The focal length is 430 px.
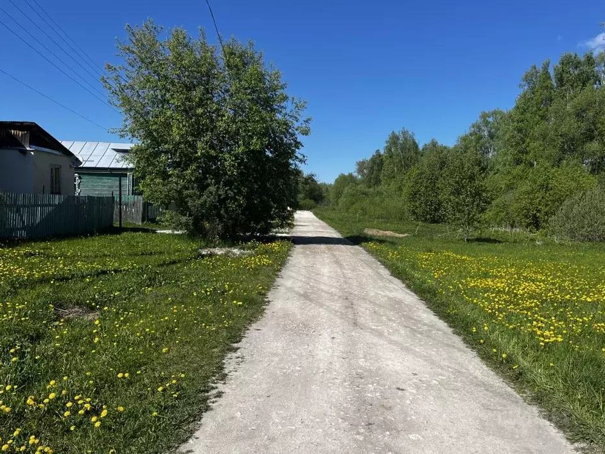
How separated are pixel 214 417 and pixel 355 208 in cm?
5837

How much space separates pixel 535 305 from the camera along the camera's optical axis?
26.7 feet

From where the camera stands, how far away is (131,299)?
745cm

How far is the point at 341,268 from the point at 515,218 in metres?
29.6

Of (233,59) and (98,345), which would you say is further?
(233,59)

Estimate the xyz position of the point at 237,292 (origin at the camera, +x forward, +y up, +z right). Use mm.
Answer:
(8379, -1278, -1268)

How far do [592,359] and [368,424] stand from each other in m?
3.34

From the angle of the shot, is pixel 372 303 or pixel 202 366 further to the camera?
pixel 372 303

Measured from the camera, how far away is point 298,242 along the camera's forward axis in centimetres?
2017

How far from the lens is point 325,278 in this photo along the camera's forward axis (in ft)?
36.1

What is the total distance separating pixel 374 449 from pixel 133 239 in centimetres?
1526

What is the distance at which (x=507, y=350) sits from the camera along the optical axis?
217 inches

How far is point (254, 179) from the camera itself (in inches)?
679

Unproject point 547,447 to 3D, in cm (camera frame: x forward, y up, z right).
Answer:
(339, -178, 198)

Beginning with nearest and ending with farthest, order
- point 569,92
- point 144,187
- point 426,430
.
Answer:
point 426,430, point 144,187, point 569,92

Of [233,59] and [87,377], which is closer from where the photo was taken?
[87,377]

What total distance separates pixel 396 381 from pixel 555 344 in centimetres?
265

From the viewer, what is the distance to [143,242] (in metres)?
15.8

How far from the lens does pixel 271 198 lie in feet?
59.5

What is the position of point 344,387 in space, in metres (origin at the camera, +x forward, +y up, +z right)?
(4.46, -1.68, 0.44)

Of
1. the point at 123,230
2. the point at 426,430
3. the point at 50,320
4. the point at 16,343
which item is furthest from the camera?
the point at 123,230

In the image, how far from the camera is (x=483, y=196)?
24720mm

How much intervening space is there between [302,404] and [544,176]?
1517 inches
